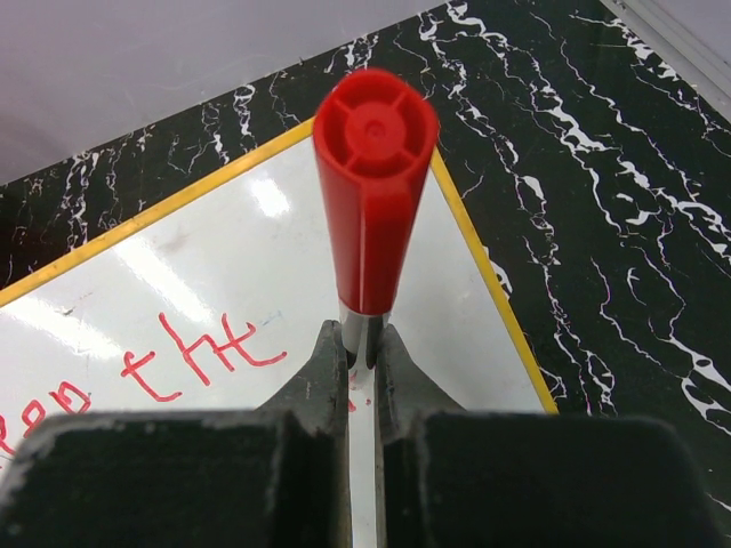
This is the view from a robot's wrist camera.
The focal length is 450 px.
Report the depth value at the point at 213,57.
Approximately 49.0cm.
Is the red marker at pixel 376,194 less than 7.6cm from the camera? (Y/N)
Y.
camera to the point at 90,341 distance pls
Approximately 19.2cm.
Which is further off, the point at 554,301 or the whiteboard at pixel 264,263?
The point at 554,301.
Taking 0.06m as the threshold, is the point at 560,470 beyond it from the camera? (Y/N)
N.
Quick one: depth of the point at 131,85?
Approximately 49.3cm.
